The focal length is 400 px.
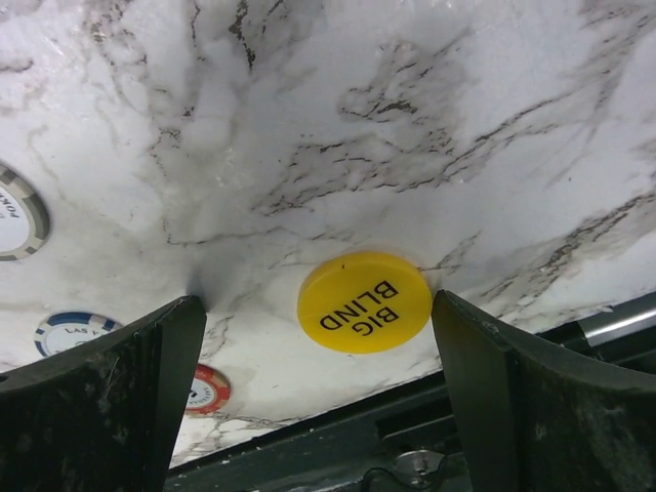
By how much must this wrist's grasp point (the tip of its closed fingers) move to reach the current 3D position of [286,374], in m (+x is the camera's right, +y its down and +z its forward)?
(-0.015, 0.038, 0.034)

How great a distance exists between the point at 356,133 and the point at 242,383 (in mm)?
130

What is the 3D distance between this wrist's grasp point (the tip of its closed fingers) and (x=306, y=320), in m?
0.009

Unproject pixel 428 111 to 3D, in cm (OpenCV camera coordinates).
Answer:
(2.6, -3.7, 10.8)

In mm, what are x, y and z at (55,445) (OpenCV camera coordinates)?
(-49, 35, 70)

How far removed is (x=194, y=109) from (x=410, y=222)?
73mm

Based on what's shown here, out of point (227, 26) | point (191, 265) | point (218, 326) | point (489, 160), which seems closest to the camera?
point (227, 26)

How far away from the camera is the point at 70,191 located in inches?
4.74

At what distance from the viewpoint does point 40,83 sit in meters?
0.10

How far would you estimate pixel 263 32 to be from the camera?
9.5 cm

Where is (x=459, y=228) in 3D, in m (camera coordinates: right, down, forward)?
(0.043, -0.007, 0.133)

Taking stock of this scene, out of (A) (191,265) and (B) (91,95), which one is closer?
(B) (91,95)

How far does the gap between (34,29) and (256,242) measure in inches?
3.08

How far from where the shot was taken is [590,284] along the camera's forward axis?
0.15 m

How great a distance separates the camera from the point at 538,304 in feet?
0.52

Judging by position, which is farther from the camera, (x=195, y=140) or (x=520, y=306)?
(x=520, y=306)

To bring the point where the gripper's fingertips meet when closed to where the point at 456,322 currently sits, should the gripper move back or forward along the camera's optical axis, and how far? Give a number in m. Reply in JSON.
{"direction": "back", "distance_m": 0.030}

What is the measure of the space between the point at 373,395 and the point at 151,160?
5.76 inches

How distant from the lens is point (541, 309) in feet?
0.52

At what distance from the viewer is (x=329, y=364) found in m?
0.18

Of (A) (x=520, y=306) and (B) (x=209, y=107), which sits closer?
(B) (x=209, y=107)

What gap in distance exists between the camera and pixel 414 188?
123mm

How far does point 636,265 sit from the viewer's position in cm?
14.6

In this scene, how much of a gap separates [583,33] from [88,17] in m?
0.12

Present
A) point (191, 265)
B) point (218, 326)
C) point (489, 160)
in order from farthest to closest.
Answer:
1. point (218, 326)
2. point (191, 265)
3. point (489, 160)

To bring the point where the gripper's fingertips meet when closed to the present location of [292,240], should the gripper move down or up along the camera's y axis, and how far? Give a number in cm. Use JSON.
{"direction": "up", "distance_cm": 2.2}

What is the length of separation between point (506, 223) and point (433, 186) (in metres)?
0.03
